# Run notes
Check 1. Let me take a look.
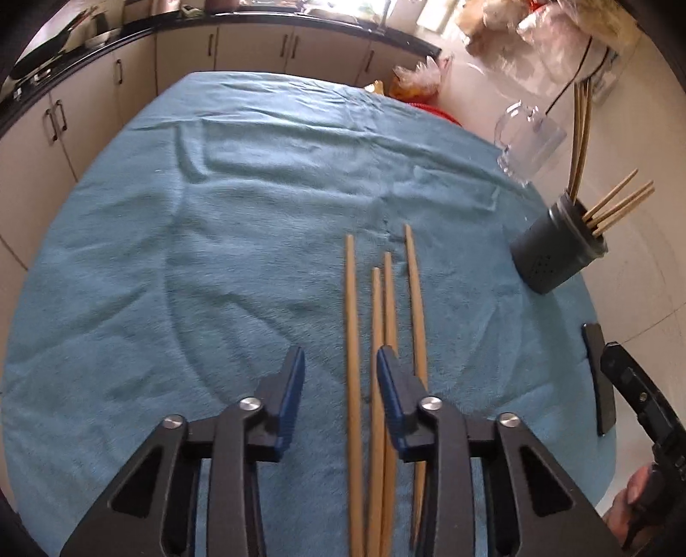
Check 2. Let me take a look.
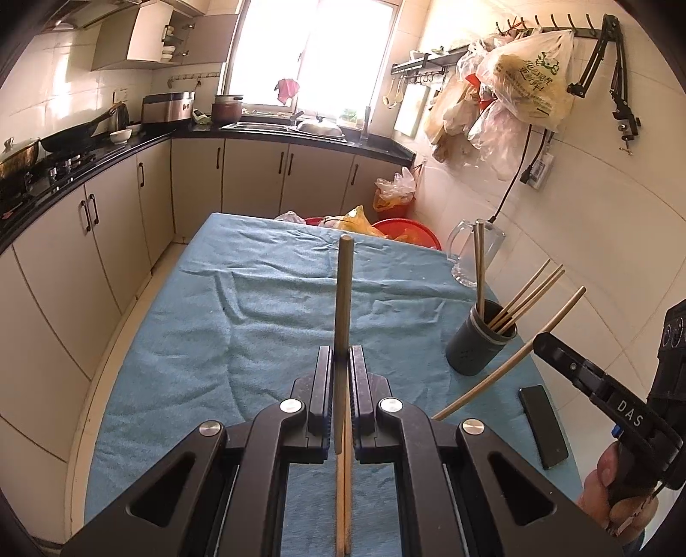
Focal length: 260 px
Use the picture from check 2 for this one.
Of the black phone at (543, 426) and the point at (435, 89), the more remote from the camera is the point at (435, 89).
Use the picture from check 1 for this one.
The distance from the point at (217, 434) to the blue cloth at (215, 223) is 14.6 centimetres.
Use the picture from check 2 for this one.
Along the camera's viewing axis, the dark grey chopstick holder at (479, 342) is 33.2 centimetres out.
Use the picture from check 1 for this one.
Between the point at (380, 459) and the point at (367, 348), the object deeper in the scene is the point at (367, 348).
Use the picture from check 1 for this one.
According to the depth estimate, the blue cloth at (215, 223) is 16.5 centimetres from the camera.
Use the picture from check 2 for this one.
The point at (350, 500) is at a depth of 20.1 centimetres.
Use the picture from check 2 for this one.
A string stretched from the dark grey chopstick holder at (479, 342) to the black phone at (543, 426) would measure 21.2 centimetres.
